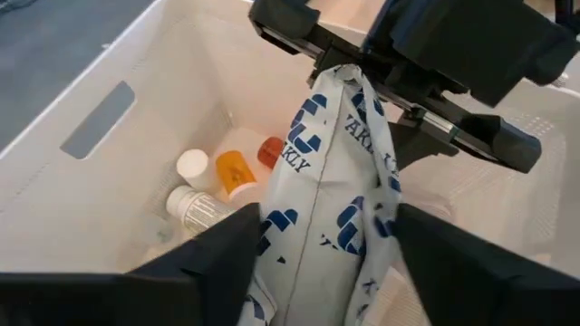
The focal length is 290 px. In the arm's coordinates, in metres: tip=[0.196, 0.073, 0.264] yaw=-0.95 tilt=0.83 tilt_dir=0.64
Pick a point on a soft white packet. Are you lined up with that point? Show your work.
Soft white packet: at (331, 208)
Spot straight below the gripper: (319, 216)
Offset right in the picture ≈ 0.004 m
Offset up in the picture ≈ 0.000 m
Picture right, in the arm's axes = (cos(yaw), sin(yaw)) = (cos(-0.95), sin(-0.95)) = (0.582, -0.813)
Picture up, in the arm's axes = (-sin(yaw), cos(yaw)) = (0.813, 0.582)
Move = offset right * picture right + offset up * picture up = 0.004 * (0.582, -0.813) + 0.000 * (0.813, 0.582) = (0.002, -0.003) m
Goal = tip + move = (0.196, 0.073) + (0.002, -0.003) = (0.198, 0.070) m
Length of the move = sqrt(0.002^2 + (-0.003)^2) = 0.004 m
Lined up (within 0.02 m)? 0.004 < 0.02, so yes
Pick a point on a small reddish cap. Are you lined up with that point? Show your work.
Small reddish cap: at (269, 150)
Spot straight below the gripper: (319, 216)
Offset right in the picture ≈ -0.050 m
Offset up in the picture ≈ 0.173 m
Picture right, in the arm's axes = (cos(yaw), sin(yaw)) = (cos(-0.95), sin(-0.95)) = (0.582, -0.813)
Picture up, in the arm's axes = (-sin(yaw), cos(yaw)) = (0.813, 0.582)
Move = offset right * picture right + offset up * picture up = -0.050 * (0.582, -0.813) + 0.173 * (0.813, 0.582) = (0.112, 0.141) m
Goal = tip + move = (0.196, 0.073) + (0.112, 0.141) = (0.308, 0.214) m
Length of the move = sqrt(0.112^2 + 0.141^2) = 0.180 m
Lined up (within 0.02 m)? 0.180 >= 0.02, so no
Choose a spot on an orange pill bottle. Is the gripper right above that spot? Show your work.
Orange pill bottle: at (235, 171)
Spot straight below the gripper: (319, 216)
Offset right in the picture ≈ -0.096 m
Offset up in the picture ≈ 0.144 m
Picture right, in the arm's axes = (cos(yaw), sin(yaw)) = (cos(-0.95), sin(-0.95)) = (0.582, -0.813)
Picture up, in the arm's axes = (-sin(yaw), cos(yaw)) = (0.813, 0.582)
Move = offset right * picture right + offset up * picture up = -0.096 * (0.582, -0.813) + 0.144 * (0.813, 0.582) = (0.061, 0.162) m
Goal = tip + move = (0.196, 0.073) + (0.061, 0.162) = (0.257, 0.235) m
Length of the move = sqrt(0.061^2 + 0.162^2) = 0.173 m
Lined up (within 0.02 m)? 0.173 >= 0.02, so no
